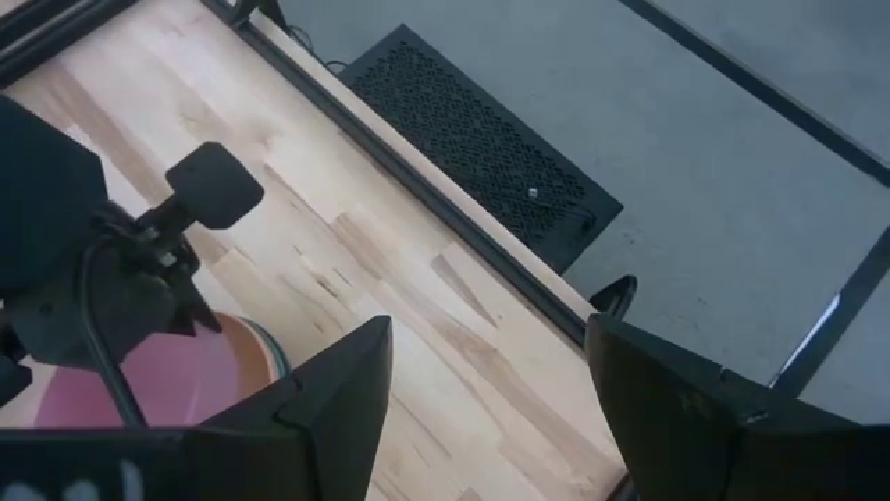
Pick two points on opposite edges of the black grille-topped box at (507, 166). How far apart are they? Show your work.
Physical size ≈ 59.4 cm
Edge pixels: (371, 48), (591, 240)
Size in pixels = sqrt((591 - 371)^2 + (240 - 48)^2) = 292 px
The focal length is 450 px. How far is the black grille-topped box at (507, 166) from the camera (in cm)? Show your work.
Depth = focal length * physical size / size in pixels = 450 * 59.4 / 292 = 91.5 cm
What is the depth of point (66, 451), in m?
0.035
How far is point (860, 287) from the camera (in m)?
1.449
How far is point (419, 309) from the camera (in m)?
0.502
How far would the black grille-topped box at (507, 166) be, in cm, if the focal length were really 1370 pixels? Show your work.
Depth = focal length * physical size / size in pixels = 1370 * 59.4 / 292 = 278.7 cm
